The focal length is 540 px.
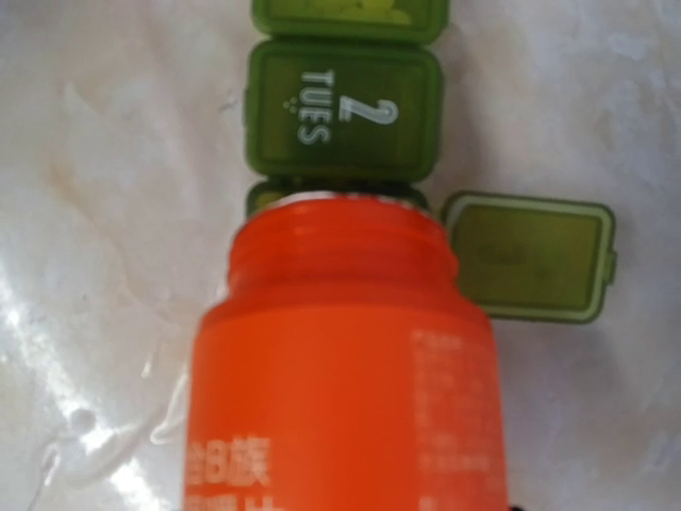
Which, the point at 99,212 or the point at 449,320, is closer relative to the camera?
the point at 449,320

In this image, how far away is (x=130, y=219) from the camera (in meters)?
0.134

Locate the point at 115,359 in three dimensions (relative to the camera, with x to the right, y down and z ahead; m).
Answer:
(-0.058, 0.027, 0.137)

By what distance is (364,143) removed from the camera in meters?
0.114

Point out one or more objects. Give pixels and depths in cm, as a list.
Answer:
- red bottle (341, 373): 6.6 cm

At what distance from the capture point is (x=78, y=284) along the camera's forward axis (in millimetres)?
134

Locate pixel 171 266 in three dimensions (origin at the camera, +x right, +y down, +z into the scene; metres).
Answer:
(-0.042, 0.003, 0.136)

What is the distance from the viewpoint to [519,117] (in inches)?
5.59

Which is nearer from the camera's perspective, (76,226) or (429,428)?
(429,428)

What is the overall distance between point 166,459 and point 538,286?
0.108 meters

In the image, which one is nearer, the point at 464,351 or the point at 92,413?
the point at 464,351

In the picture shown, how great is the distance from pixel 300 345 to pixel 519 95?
0.107 m

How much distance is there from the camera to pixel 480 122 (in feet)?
0.463

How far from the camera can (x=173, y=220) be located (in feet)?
0.445

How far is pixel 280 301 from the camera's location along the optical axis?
0.072 metres

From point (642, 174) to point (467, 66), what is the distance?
62 millimetres

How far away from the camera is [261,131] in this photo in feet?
0.366

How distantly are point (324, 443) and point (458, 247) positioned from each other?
0.070m
